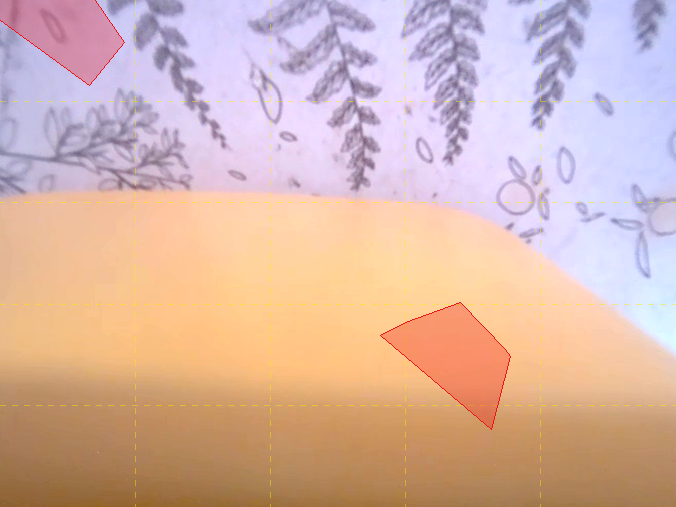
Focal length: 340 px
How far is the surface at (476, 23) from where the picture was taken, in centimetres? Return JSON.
{"value_cm": 6.9}
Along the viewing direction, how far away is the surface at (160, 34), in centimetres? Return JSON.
{"value_cm": 7.7}
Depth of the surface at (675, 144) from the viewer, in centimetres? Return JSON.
{"value_cm": 7.4}
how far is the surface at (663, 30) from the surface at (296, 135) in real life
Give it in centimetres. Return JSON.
{"value_cm": 7.9}
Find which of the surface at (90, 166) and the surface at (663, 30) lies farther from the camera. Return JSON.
{"value": "surface at (90, 166)"}
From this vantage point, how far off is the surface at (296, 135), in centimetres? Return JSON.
{"value_cm": 8.3}
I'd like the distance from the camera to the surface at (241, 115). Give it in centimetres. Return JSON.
{"value_cm": 8.2}
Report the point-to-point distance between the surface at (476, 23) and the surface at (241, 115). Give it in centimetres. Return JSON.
{"value_cm": 5.5}
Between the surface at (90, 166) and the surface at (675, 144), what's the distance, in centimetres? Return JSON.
{"value_cm": 14.1}
